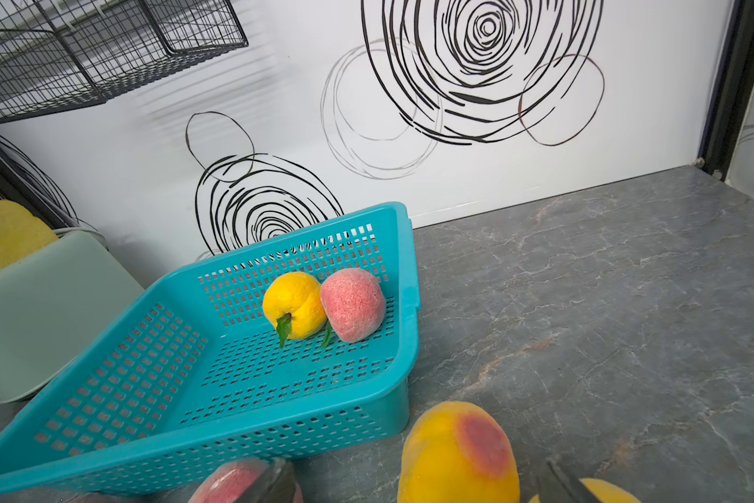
I need the approach-axis distance from the fingertips to the yellow-orange peach at (457,471). Answer: 3.8 centimetres
From what the wrist cam shows, up or down to be dead-on the yellow-orange peach at (457,471)? Answer: down
Compute the lateral displacement of the yellow-orange peach at (457,471) from the center of the fingertips. Answer: right by 2.1 centimetres
